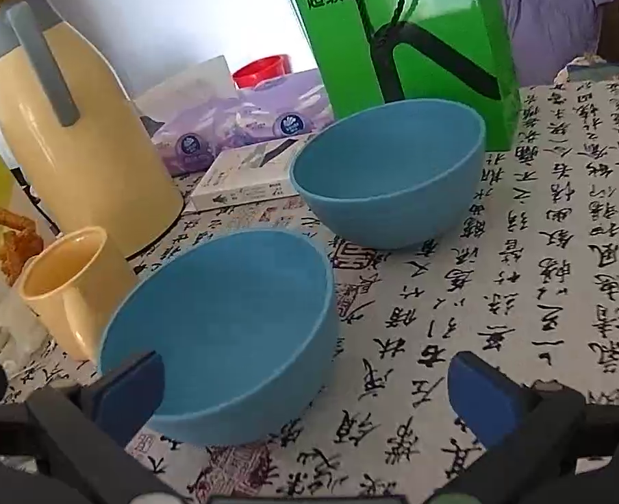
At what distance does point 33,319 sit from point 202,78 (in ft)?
1.095

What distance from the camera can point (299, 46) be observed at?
2.685 m

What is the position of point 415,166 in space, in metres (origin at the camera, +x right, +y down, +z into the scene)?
(0.087, -0.070, 0.412)

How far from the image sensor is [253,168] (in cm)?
51.4

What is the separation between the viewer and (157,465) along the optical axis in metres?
0.285

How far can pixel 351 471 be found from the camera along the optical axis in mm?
244

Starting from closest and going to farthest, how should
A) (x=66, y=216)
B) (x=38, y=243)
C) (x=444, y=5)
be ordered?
(x=444, y=5)
(x=66, y=216)
(x=38, y=243)

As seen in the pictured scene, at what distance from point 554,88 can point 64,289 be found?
505 mm

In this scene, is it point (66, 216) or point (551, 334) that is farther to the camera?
point (66, 216)

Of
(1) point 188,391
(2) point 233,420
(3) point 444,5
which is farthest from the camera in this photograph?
(3) point 444,5

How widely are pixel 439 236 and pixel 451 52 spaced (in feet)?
0.512

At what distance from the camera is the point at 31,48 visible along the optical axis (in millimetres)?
350

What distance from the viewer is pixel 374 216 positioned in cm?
31.6

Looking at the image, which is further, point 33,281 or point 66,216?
point 66,216

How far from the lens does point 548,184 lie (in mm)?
365

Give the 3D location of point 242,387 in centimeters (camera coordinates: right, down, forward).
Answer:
(-4.1, 8.4, 30.9)

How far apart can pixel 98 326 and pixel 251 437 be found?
160 mm

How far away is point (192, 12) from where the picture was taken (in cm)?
276.5

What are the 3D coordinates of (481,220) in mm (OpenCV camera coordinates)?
(127, -23, 363)

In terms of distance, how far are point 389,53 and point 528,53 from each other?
633 millimetres

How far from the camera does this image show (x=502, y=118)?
403 millimetres

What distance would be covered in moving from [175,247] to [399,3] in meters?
0.306

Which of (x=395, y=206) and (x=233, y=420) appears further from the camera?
(x=395, y=206)
